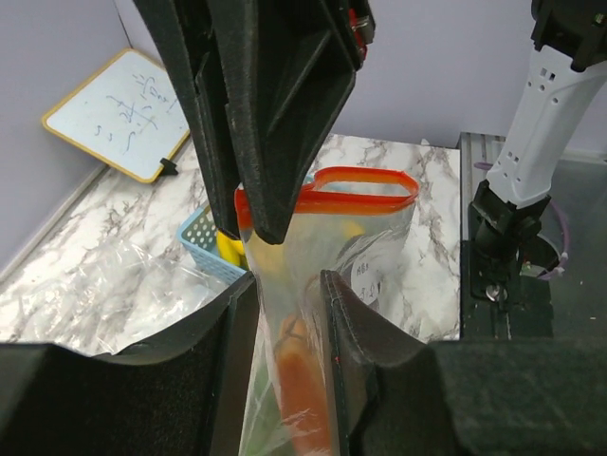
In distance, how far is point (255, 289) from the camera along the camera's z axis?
0.131 metres

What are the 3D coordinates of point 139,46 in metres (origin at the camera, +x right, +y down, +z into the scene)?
(-0.377, -0.421, 0.831)

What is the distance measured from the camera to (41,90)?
644mm

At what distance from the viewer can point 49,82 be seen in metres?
0.657

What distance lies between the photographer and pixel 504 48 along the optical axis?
0.648 metres

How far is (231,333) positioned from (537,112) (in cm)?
42.0

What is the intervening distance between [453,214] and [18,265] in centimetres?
75.9

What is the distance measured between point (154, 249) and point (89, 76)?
1.303 ft

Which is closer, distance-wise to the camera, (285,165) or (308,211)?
(285,165)

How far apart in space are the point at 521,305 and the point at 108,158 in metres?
0.737

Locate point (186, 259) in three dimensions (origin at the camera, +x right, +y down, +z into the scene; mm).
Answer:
(-201, 45, 618)

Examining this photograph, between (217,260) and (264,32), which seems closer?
(264,32)

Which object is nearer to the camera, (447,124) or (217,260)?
(217,260)

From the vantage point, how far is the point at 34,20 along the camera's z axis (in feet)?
2.008

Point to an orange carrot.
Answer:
[302,381]

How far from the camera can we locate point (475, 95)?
2.379 feet

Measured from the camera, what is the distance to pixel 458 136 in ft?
2.635

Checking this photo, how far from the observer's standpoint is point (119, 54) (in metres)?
0.802
